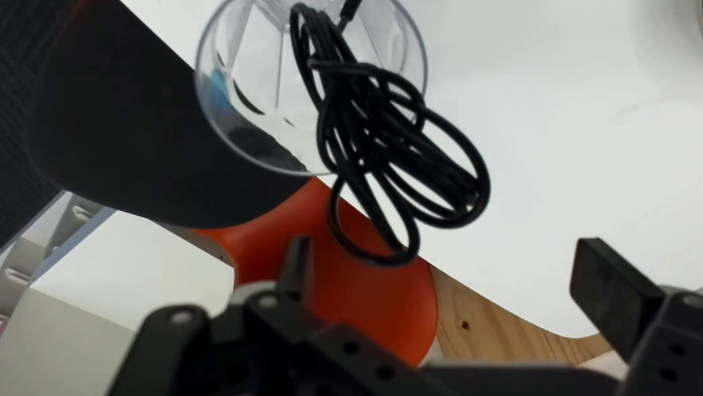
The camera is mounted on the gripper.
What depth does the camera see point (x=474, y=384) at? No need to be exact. roughly 9 cm
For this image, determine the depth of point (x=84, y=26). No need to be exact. roughly 62 cm
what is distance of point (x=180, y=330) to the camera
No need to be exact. roughly 10 cm
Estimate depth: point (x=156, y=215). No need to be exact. roughly 85 cm
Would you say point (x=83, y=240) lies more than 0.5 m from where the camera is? yep
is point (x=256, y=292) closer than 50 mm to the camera nope
